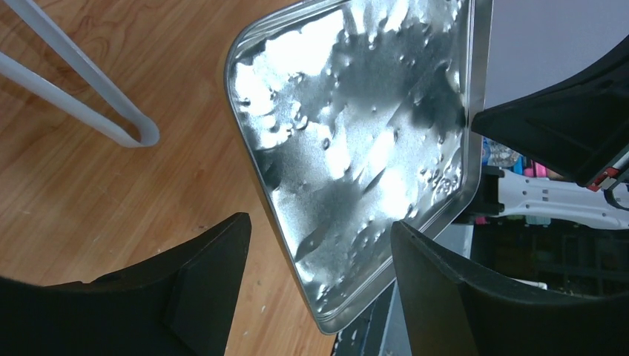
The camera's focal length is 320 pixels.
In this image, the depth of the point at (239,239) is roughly 13.2cm.
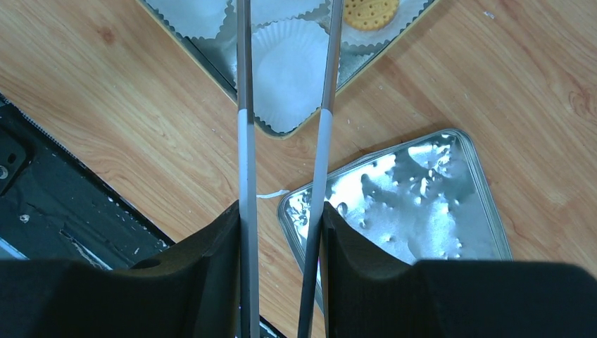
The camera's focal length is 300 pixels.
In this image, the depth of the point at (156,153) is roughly 29.2cm.
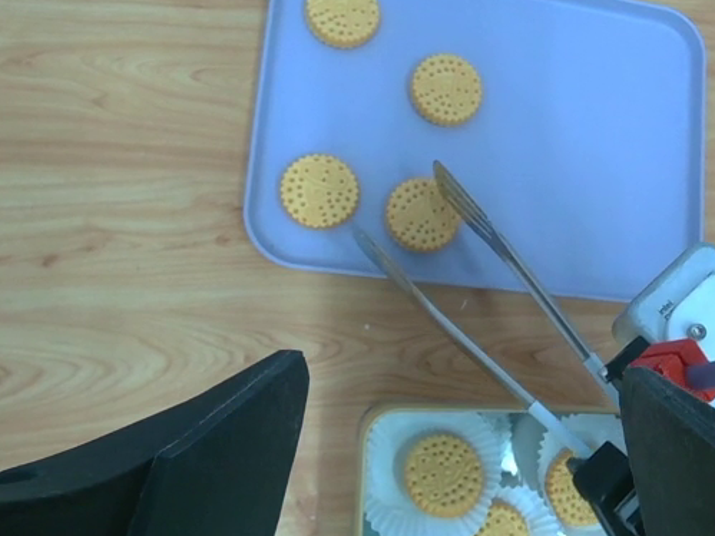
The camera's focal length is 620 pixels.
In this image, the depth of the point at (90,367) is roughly 38.5cm.
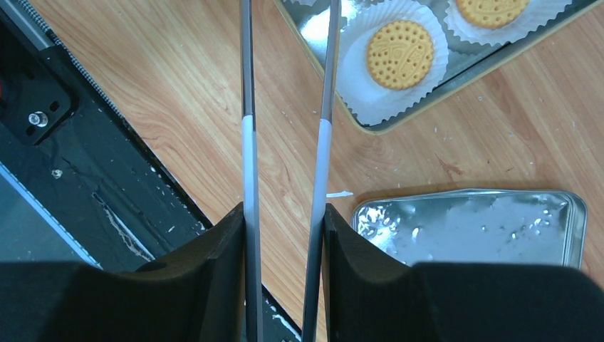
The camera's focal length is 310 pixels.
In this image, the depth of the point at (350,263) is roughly 7.4cm.
